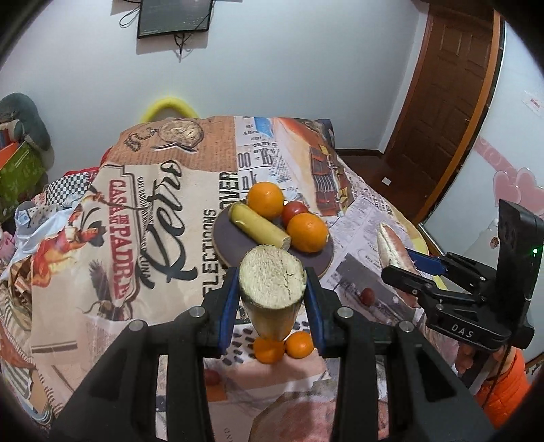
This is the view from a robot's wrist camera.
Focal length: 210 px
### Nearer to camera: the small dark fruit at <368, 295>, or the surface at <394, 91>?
The small dark fruit at <368, 295>.

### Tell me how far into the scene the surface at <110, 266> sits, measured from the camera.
22.9 centimeters.

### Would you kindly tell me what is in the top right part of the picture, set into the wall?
It is a brown wooden door.

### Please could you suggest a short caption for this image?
Robot grippers over a fruit-covered table

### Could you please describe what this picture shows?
Black gripper fingers hold a pale, rounded object above a table with a patterned cloth and assorted fruit, while another black gripper reaches in from the right.

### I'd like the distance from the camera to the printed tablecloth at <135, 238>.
28.7 centimeters.

